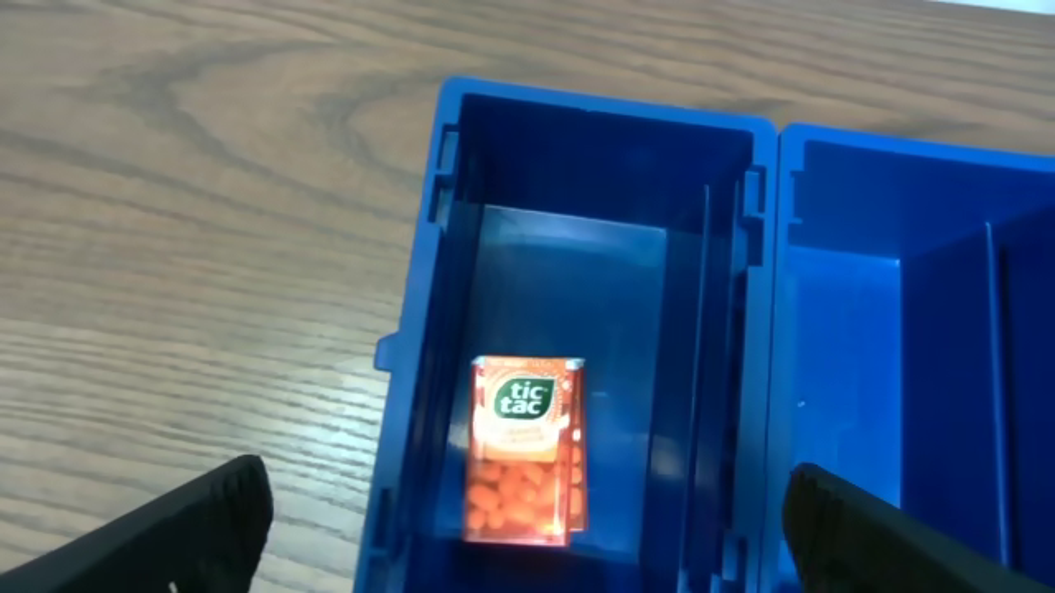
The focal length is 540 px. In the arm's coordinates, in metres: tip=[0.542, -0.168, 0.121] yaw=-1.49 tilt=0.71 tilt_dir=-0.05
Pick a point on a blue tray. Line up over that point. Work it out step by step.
Blue tray: pixel (755, 330)
Spot straight below the gripper: (505, 464)
Gap right in the picture ≈ 0.064 m
Gap up in the picture ≈ 0.039 m
Picture right, in the arm's axes = (cos(yaw), sin(yaw)) = (cos(-1.49), sin(-1.49)) = (0.081, -0.997)
Picture up, in the arm's axes = (-sin(yaw), cos(yaw)) = (0.997, 0.081)
Move = gap right · picture right + gap up · picture up = 0.064 · (0.081, -0.997) + 0.039 · (0.997, 0.081) = (0.044, -0.061) m
New position = tip + move = (0.542, -0.168) + (0.044, -0.061) = (0.586, -0.229) m
Length of the move = √(0.044² + (-0.061)²) = 0.075 m
Lined up before the move (within 0.02 m)? 0.075 ≥ 0.02, so no
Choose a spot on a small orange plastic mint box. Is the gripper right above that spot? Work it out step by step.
Small orange plastic mint box: pixel (525, 387)
Spot straight below the gripper: (505, 464)
Gap right in the picture ≈ 0.006 m
Gap up in the picture ≈ 0.025 m
Picture right, in the arm's axes = (cos(yaw), sin(yaw)) = (cos(-1.49), sin(-1.49)) = (0.081, -0.997)
Picture up, in the arm's axes = (-sin(yaw), cos(yaw)) = (0.997, 0.081)
Move = gap right · picture right + gap up · picture up = 0.006 · (0.081, -0.997) + 0.025 · (0.997, 0.081) = (0.025, -0.004) m
New position = tip + move = (0.542, -0.168) + (0.025, -0.004) = (0.567, -0.172) m
Length of the move = √(0.025² + (-0.004)²) = 0.025 m
Lined up (within 0.02 m)? 0.025 ≥ 0.02, so no
